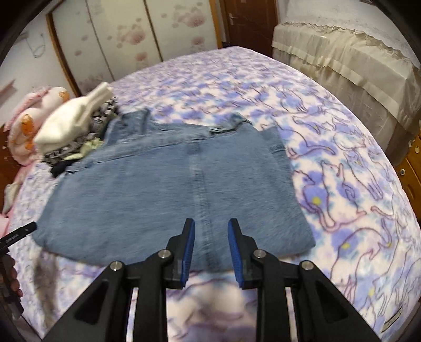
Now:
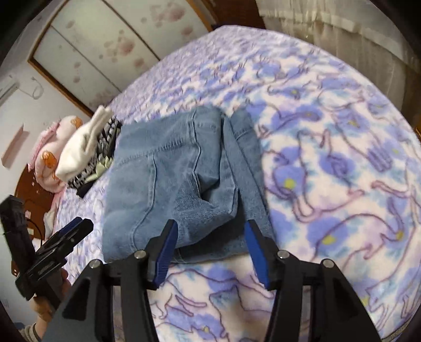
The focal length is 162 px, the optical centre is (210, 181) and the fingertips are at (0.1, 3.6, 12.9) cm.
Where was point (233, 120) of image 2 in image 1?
[267, 136]
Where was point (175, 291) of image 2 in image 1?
[199, 305]
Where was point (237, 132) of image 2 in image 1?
[273, 148]
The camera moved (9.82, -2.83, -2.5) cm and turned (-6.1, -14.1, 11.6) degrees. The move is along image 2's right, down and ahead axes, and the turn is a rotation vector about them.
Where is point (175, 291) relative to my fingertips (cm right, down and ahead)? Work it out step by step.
Same point in image 1: (199, 305)
Lens distortion: too large to triangulate
Estimated depth ≈ 17.7 cm
Right of the camera ≈ -4.7 cm
Down from the camera ≈ 14.9 cm
Offset = (right, down, depth) - fingertips = (-4.7, 14.9, 17.7) - (0.1, 3.6, 12.9) = (-4.8, 11.3, 4.8) cm
Between the fingers? no
